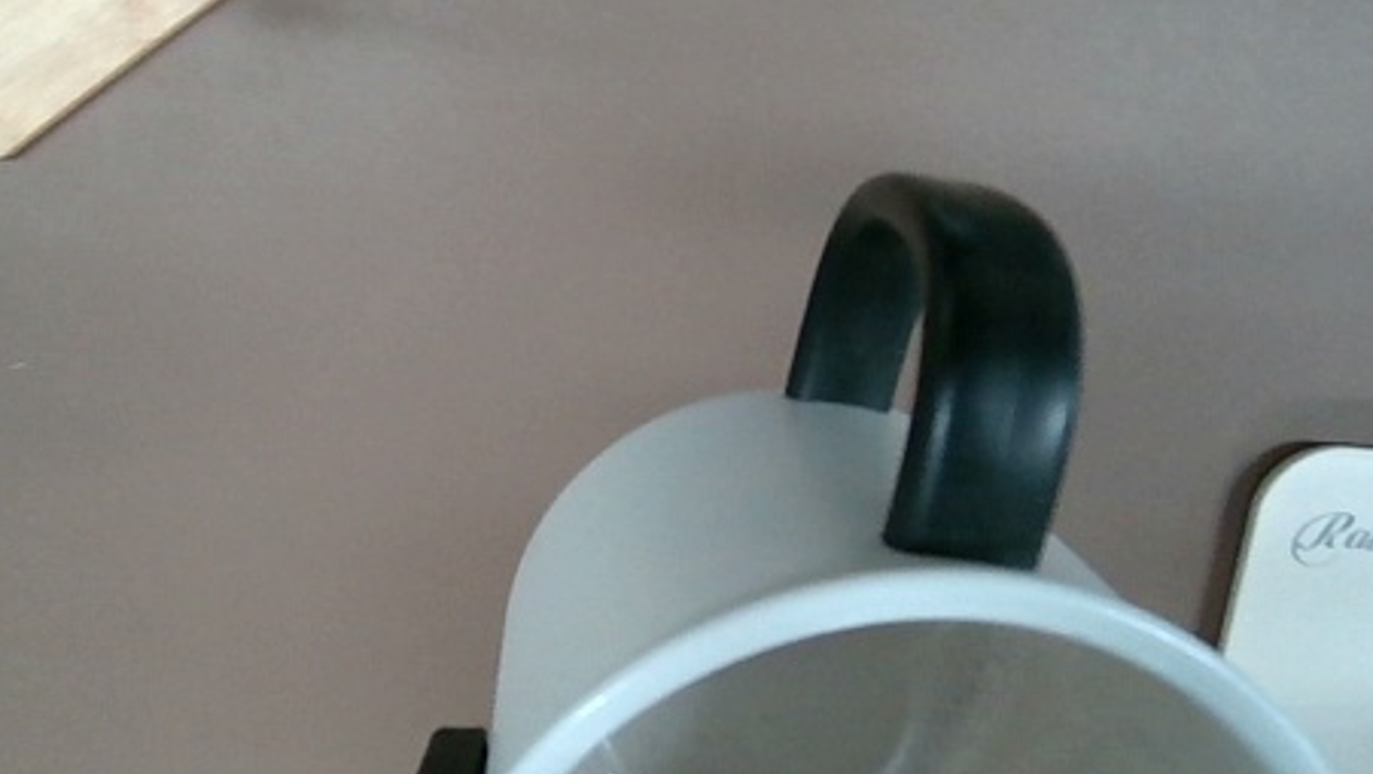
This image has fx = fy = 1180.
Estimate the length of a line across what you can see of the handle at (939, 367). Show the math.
True size ≈ 3.9 cm
Endpoints: (897, 550), (982, 188)
Size in pixels = √((982 - 897)² + (550 - 188)²) = 372 px
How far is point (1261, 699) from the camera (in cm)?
11.4
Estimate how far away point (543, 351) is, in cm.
53.1
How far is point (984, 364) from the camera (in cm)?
11.0
